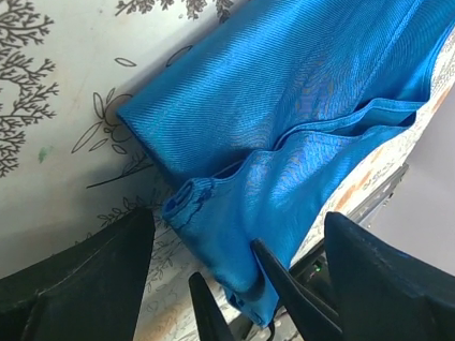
**how far till the fingertips are even with the blue cloth at (259,121)**
1.1 in

**Left/right offset of the blue cloth at (259,121) with respect to the end effector?**
right by 0.3 in

